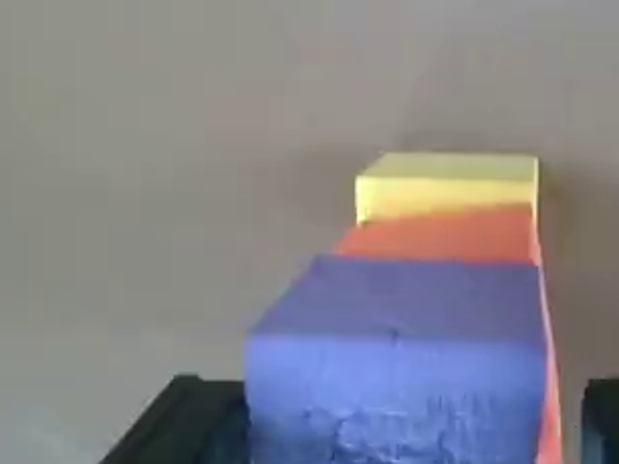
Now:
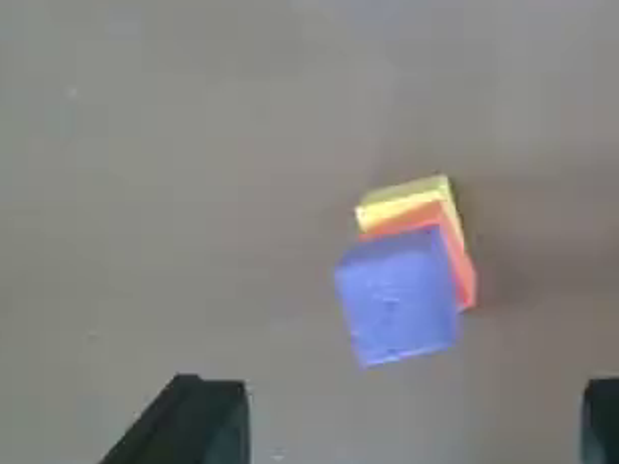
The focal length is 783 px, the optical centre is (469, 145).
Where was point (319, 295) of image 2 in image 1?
[250, 310]
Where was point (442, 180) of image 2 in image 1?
[533, 171]
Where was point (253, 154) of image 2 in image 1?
[197, 28]
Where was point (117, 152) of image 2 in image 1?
out of view
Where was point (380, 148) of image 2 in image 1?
[427, 77]
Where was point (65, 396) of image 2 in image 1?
out of view
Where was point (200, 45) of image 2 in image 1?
out of view
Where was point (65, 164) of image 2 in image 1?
out of view
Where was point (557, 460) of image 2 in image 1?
out of view
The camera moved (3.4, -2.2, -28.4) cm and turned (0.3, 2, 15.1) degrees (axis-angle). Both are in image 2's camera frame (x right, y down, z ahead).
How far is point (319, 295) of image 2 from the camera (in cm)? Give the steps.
In image 1: (250, 310)
Lens distortion: small
With the camera's turn undone = (250, 310) rotated by (-0.3, -2, -15.1) degrees = (272, 371)
Parallax in y = 371 - 295 = 76 px
Pixels from centre = 371 - 145 = 226 px
Depth = (focal length * move down - pixels from centre * move ahead) / parallax = (783 * (-2.2) - 226 * (-28.4)) / 76 = (-1722.6 - (-6418.4)) / 76 = 4695.8 / 76 = 61.8 cm
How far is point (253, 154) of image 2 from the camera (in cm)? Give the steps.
In image 1: (197, 28)
Lens distortion: small
With the camera's turn undone = (197, 28) rotated by (-0.3, -2, -15.1) degrees = (145, 110)
Parallax in x = 145 - 253 = -108 px
Pixels from centre = 145 - 469 = -324 px
Depth = (focal length * move right - pixels from centre * move ahead) / parallax = (783 * 3.4 - (-324) * (-28.4)) / (-108) = (2662.2 - 9201.6) / (-108) = -6539.4 / (-108) = 60.5 cm
